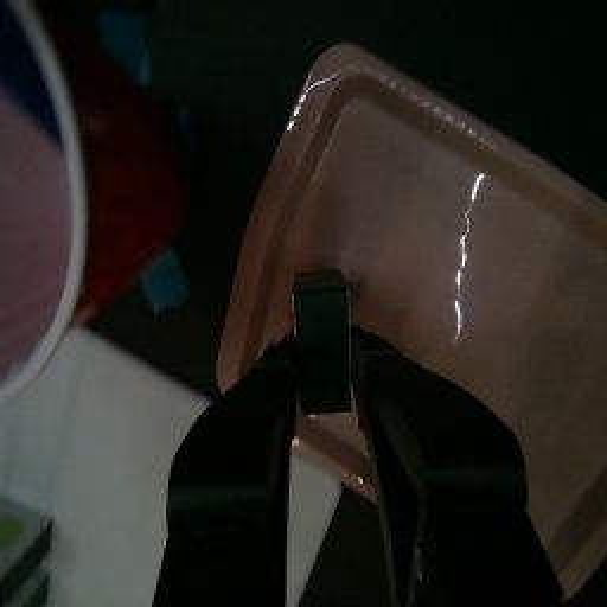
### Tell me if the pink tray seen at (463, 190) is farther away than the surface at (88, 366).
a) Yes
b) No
b

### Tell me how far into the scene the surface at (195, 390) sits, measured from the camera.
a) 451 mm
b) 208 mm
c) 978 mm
b

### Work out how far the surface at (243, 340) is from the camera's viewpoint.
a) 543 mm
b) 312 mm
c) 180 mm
c

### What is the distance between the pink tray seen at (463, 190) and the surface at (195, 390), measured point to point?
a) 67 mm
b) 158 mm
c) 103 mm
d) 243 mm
b

